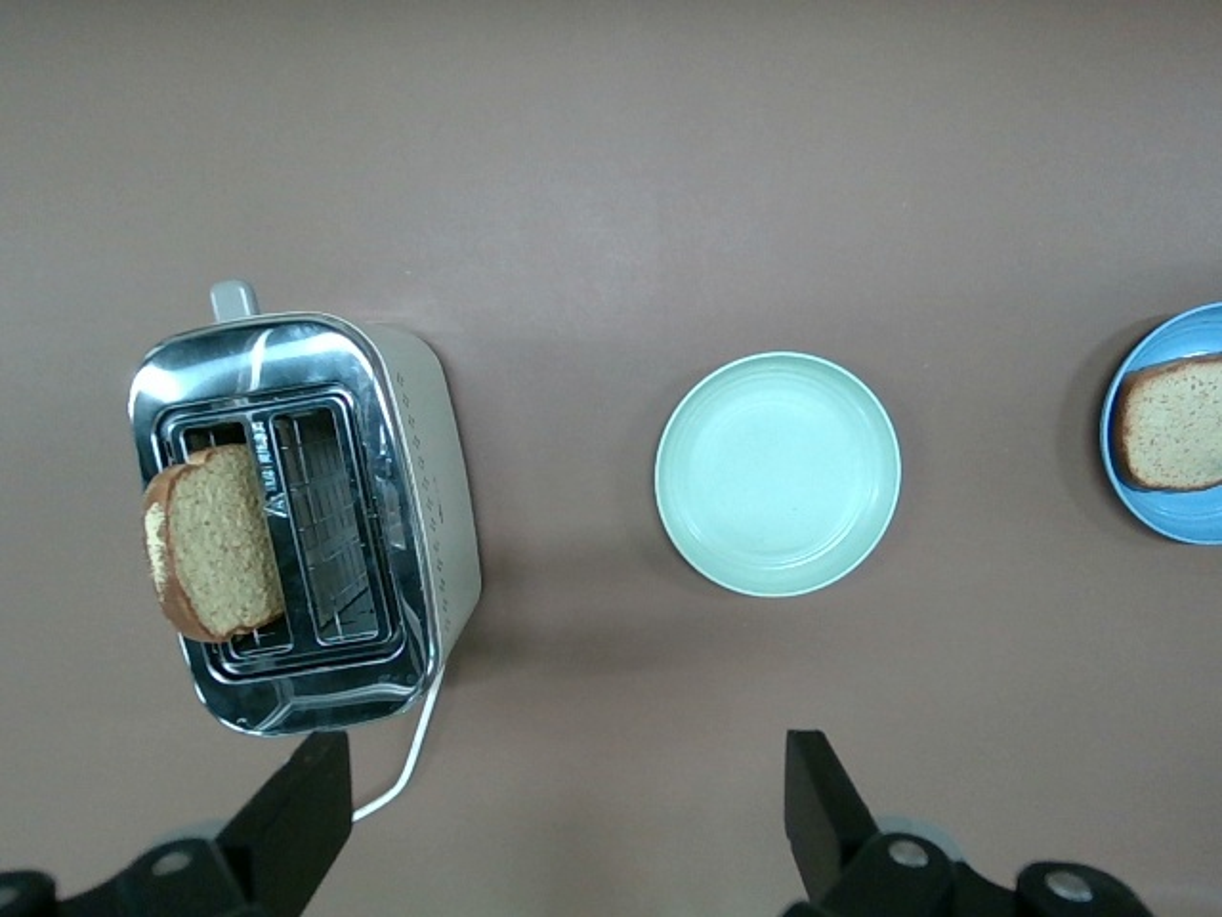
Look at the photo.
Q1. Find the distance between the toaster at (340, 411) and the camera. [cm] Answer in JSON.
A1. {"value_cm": 42.1}

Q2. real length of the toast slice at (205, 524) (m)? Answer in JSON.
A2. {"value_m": 0.103}

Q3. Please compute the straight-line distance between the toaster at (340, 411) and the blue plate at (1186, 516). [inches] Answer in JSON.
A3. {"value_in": 26.3}

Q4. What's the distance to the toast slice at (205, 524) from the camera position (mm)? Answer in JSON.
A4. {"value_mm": 404}

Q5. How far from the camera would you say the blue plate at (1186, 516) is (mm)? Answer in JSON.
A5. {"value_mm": 616}

